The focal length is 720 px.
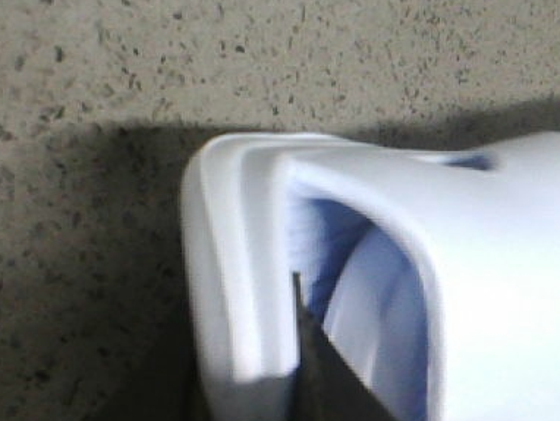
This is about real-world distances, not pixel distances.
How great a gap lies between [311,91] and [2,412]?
0.11 m

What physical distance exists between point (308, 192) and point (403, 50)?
0.10 metres

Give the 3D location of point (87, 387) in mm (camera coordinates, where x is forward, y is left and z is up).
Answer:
(135, 36, -33)

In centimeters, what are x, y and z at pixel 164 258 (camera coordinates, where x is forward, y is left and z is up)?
(15.1, 2.4, -1.0)

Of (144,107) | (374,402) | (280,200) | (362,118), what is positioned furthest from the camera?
(362,118)

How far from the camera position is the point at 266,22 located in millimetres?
182

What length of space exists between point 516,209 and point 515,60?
0.450ft

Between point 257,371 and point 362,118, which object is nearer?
point 257,371

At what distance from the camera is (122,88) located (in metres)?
0.15

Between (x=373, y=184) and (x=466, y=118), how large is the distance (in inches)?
4.64

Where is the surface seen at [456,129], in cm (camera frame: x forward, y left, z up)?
(24.5, -5.9, 2.7)

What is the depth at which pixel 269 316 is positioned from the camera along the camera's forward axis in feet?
0.35

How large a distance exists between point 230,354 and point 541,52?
0.811 ft

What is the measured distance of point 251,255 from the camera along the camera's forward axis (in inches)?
4.50

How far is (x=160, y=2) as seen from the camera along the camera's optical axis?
157mm

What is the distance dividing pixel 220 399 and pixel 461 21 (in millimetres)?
195

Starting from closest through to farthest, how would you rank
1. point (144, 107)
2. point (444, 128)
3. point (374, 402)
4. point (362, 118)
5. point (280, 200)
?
point (374, 402) → point (280, 200) → point (144, 107) → point (362, 118) → point (444, 128)

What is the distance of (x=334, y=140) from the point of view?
187 millimetres

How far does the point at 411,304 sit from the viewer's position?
15.7cm

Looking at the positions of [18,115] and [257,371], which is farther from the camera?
[18,115]

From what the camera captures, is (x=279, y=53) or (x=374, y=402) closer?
(x=374, y=402)

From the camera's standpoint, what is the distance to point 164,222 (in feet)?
0.50

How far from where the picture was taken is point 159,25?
15.6 centimetres
